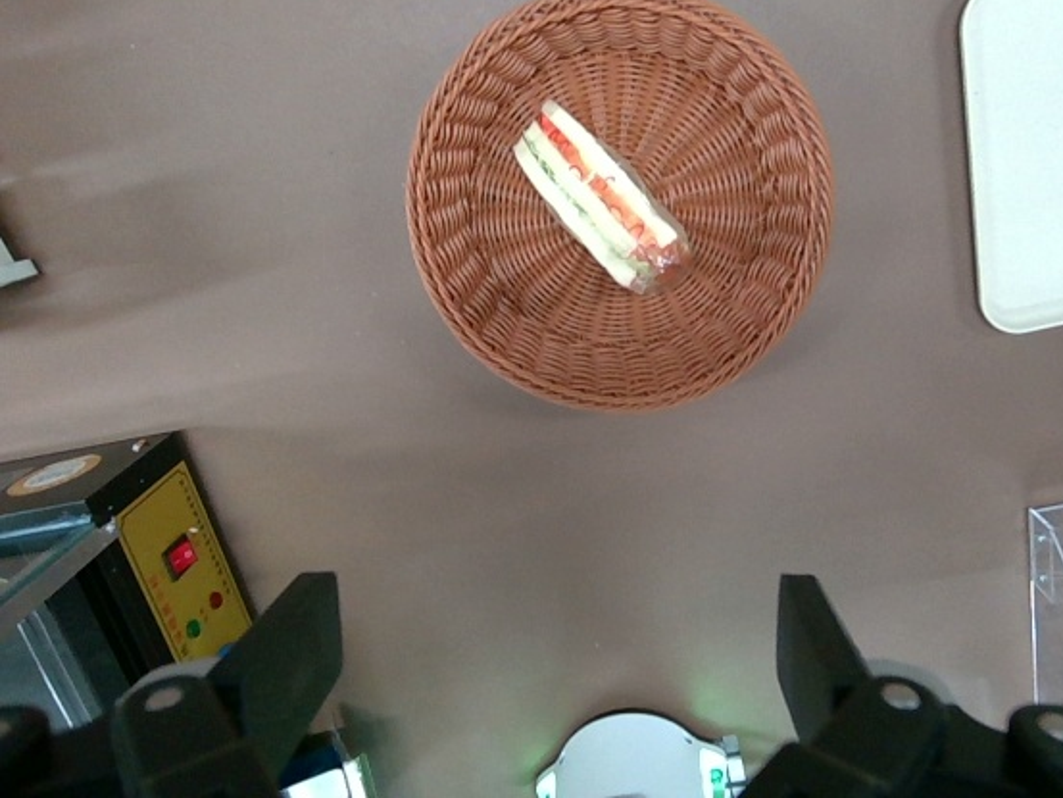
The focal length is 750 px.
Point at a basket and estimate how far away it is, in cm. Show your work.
Pixel: (656, 68)
Edges: (484, 360), (756, 34)
Span in pixels = sqrt((756 - 484)^2 + (360 - 34)^2) = 425 px
Real span: about 28.8 cm
Distance = focal length * real span / span in pixels = 750 * 28.8 / 425 = 50.8 cm
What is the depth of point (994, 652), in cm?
69.6
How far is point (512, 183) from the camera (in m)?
0.546
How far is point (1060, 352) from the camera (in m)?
0.604
